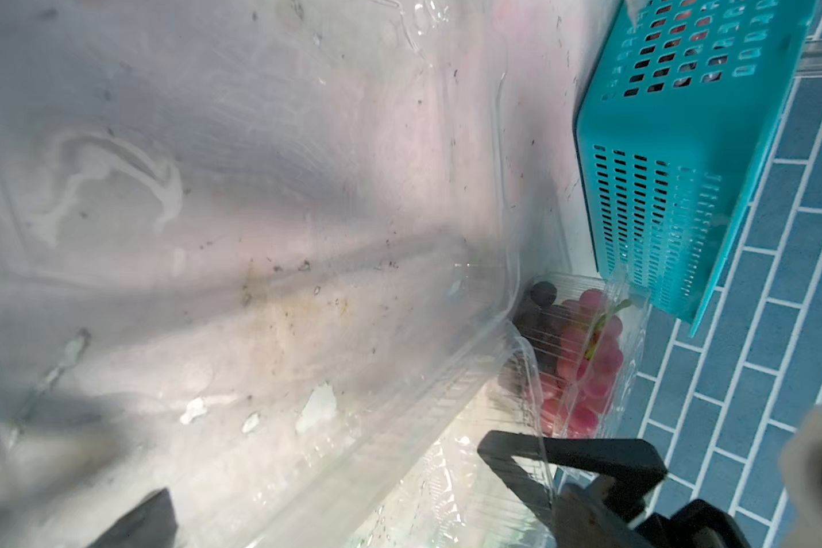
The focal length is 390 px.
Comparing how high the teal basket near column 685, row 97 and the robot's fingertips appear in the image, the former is higher.
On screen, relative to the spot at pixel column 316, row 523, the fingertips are higher.
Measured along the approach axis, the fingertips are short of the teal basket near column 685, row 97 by 7.3 inches.
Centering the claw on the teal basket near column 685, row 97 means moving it 7.5 inches right and 2.8 inches up.
